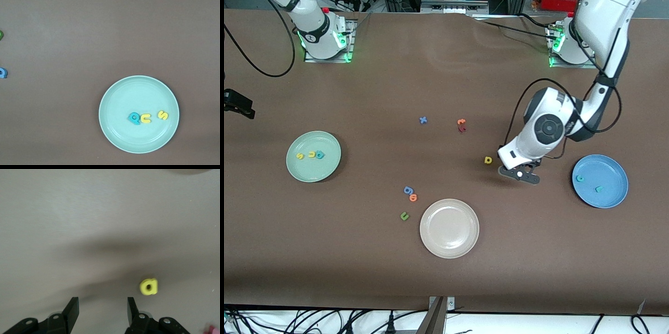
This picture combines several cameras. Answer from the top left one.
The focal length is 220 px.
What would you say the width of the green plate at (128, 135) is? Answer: 19.9 cm
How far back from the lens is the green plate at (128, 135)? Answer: 57.3 cm
